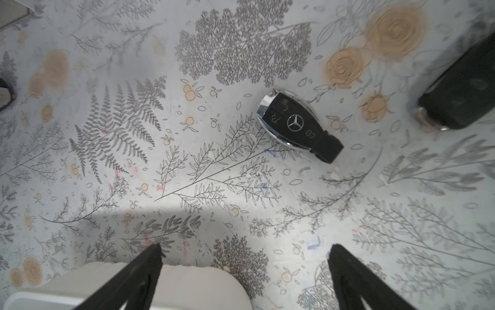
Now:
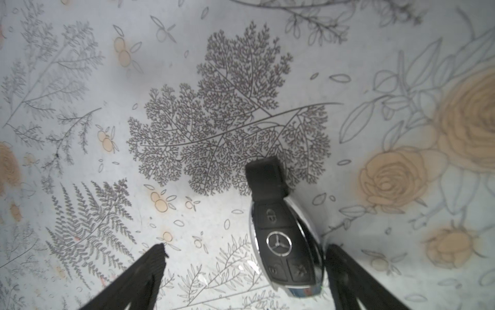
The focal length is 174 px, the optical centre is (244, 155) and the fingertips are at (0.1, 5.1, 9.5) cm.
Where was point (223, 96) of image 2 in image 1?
[251, 17]
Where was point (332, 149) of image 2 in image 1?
[312, 49]
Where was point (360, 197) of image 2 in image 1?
[326, 79]
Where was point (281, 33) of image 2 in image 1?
out of view
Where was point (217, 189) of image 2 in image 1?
[236, 79]
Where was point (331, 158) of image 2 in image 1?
[311, 55]
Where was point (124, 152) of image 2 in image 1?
[170, 55]
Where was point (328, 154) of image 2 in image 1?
[310, 52]
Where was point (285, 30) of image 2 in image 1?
out of view
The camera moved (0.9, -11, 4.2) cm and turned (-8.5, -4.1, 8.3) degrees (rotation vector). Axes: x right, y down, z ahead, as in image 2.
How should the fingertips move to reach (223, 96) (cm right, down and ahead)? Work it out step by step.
Match in image 1: (251, 17)
Lens distortion: small, but non-square pixels can throw off triangulation
Depth by eye: about 9.8 cm
Right of the camera: about -1.2 cm
Down from the camera: about -3.1 cm
From the fingertips = (right, down, depth) - fingertips = (-1.2, -3.1, 9.8) - (0.1, 5.1, 9.5) = (-1.3, -8.2, 0.3) cm
Would closing now pinch that exact spot? no
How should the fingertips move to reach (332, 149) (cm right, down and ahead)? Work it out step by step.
Match in image 1: (312, 49)
Lens distortion: small, but non-square pixels can throw off triangulation
Depth by eye: about 8.7 cm
Right of the camera = (x - centre x) * depth / focal length = (332 - 244) * 8.7 / 174 = 4.4 cm
Down from the camera = (y - centre y) * depth / focal length = (149 - 155) * 8.7 / 174 = -0.3 cm
From the fingertips = (right, down, depth) - fingertips = (4.4, -0.3, 8.7) - (0.1, 5.1, 9.5) = (4.3, -5.4, -0.8) cm
Would closing now pinch that exact spot? no
